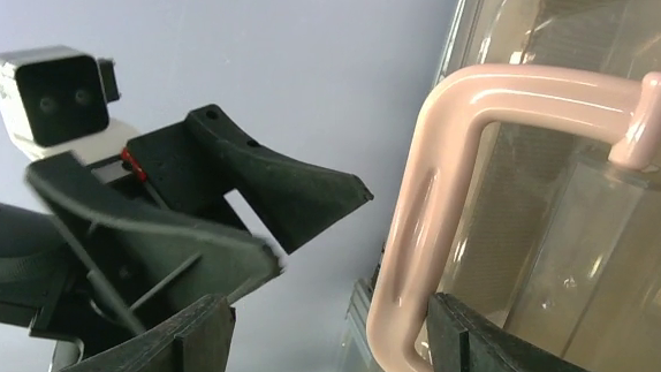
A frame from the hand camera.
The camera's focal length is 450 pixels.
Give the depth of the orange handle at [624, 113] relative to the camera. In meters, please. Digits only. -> 0.104
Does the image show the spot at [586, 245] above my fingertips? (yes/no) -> Yes.
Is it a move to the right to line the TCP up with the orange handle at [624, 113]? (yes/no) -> Yes.
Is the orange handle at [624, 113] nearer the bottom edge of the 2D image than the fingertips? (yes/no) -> No.
